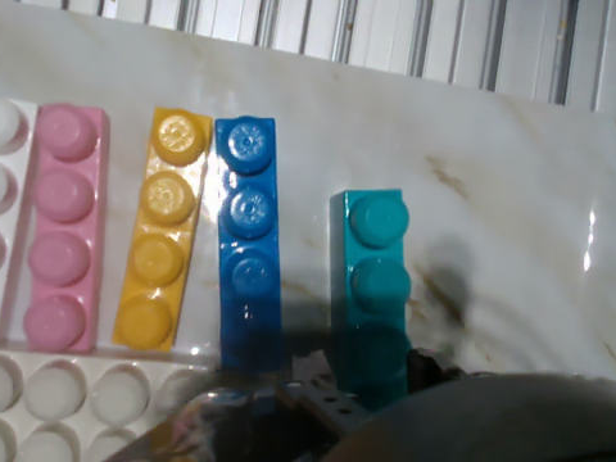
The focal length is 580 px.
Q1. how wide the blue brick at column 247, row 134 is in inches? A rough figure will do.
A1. 1

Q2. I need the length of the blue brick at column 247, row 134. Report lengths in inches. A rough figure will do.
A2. 5

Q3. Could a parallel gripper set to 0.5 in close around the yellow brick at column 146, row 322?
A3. No

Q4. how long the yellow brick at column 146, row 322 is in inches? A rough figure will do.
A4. 5

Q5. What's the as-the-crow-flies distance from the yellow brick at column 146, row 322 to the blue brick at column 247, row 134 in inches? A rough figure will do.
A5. 4

